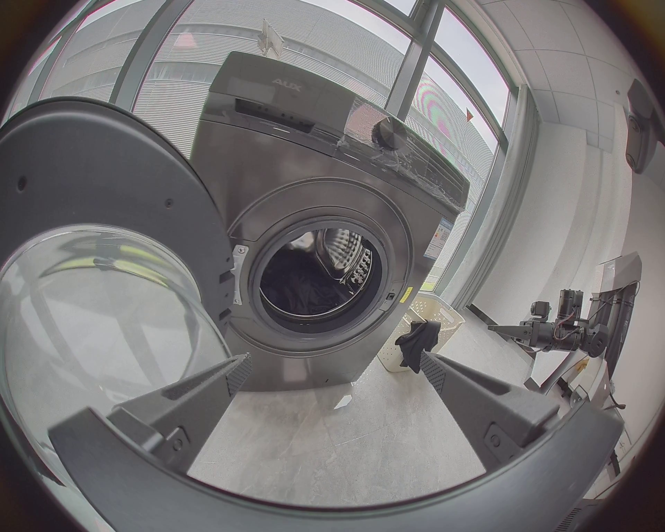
Query: Which lies at a shorter distance from the camera: the spot at [374, 360] or the spot at [354, 162]?
Result: The spot at [354, 162]
Query: How much distance separates the camera from the spot at [364, 428]?
Result: 504 mm
Query: Estimate depth: the spot at [415, 304].
Result: 945 mm
Query: Say the depth of the spot at [401, 197].
Result: 331 mm
Query: Depth estimate for the spot at [322, 401], please.
Result: 566 mm
Query: What depth does the camera see the spot at [333, 355] at?
Result: 517 mm
